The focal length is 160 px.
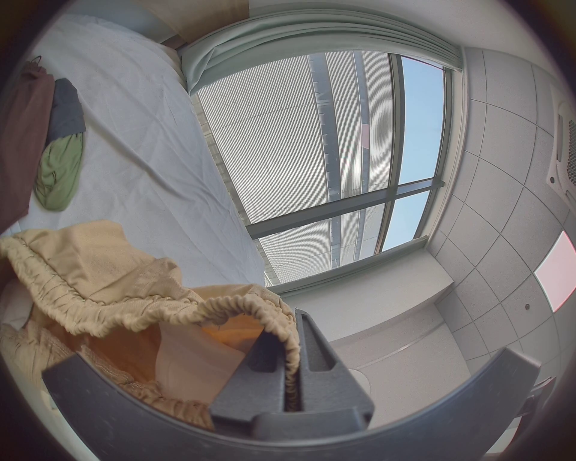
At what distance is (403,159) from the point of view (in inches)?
53.39

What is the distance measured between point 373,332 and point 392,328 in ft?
1.503

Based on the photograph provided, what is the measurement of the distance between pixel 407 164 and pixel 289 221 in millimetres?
1505

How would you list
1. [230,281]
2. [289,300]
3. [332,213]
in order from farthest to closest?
[289,300] → [332,213] → [230,281]

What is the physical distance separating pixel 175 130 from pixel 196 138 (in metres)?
0.213

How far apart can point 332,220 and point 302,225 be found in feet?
1.091

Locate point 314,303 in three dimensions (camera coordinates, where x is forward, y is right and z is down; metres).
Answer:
(1.945, 0.363, 0.974)

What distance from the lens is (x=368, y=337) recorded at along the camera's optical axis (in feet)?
6.398

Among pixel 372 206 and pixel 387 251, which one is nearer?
pixel 372 206

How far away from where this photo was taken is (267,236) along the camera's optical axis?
5.122ft

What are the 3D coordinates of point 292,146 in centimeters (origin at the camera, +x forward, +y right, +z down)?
(112.6, 3.9, -65.7)

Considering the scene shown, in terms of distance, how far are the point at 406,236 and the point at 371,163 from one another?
64.68 inches

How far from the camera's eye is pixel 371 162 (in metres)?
1.343

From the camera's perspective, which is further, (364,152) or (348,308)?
(348,308)

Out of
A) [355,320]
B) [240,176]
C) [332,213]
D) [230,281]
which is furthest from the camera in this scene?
[355,320]

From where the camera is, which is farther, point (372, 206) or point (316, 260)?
point (316, 260)

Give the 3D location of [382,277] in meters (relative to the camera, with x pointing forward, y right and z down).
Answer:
(1.990, 1.372, 0.670)

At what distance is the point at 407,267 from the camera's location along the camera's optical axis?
1991 millimetres

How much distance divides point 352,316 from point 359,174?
1.683 metres

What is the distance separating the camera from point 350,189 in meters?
1.507

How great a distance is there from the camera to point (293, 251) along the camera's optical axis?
5.804 feet

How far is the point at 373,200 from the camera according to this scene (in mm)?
1502

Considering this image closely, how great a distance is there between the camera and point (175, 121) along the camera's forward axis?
52.1 centimetres
